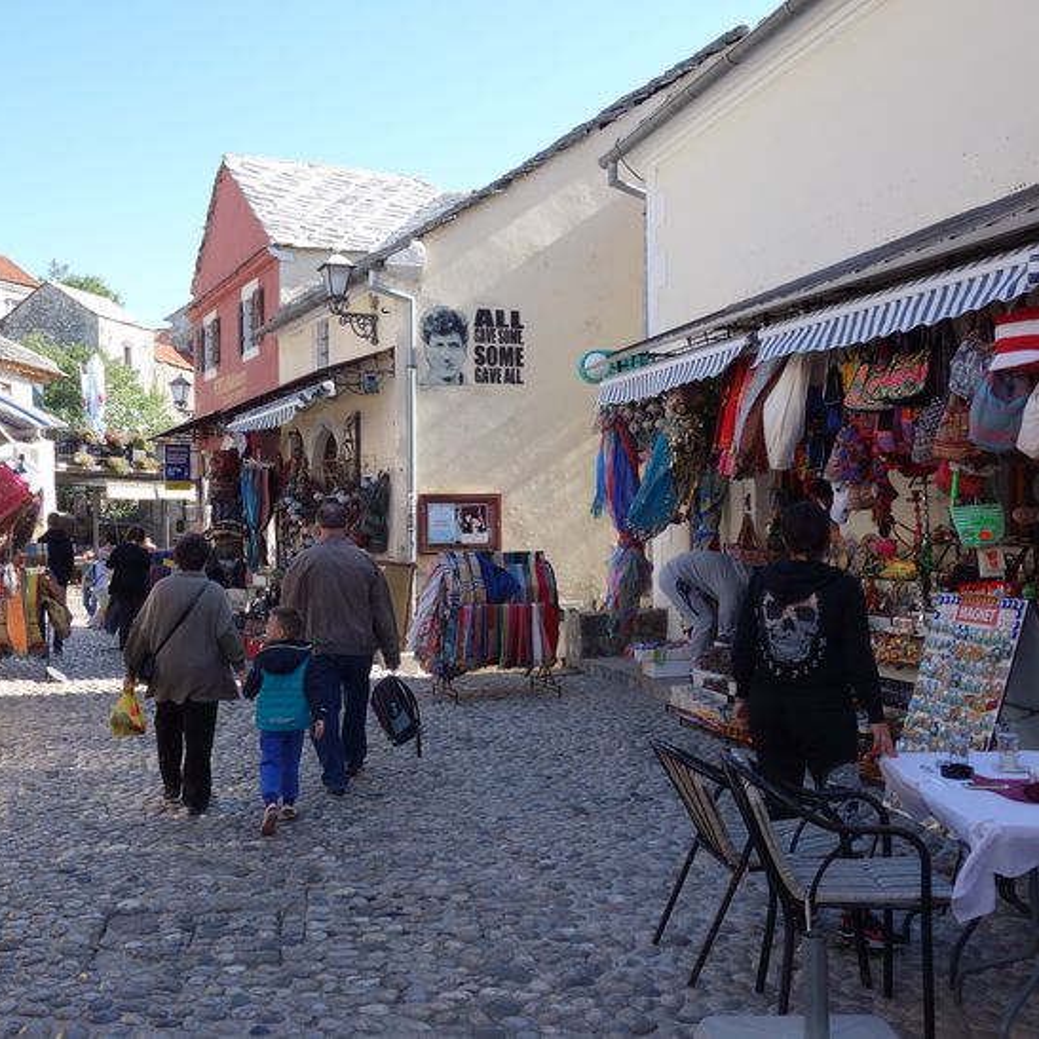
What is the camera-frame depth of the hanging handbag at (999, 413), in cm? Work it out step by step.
Edges: (1007, 374), (987, 452)
True size parallel to the image plane: about 38.3 cm
Apparent size = sqrt((1007 - 987)^2 + (452 - 374)^2) = 81 px
Focal length: about 1150 px
Distance from the camera = focal length * true size / apparent size = 1150 * 38.3 / 81 = 543.8 cm
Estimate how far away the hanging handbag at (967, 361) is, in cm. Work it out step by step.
Edges: (984, 337), (951, 393)
True size parallel to the image plane: about 31.9 cm
Apparent size = sqrt((984 - 951)^2 + (393 - 337)^2) = 65 px
Distance from the camera = focal length * true size / apparent size = 1150 * 31.9 / 65 = 564.4 cm
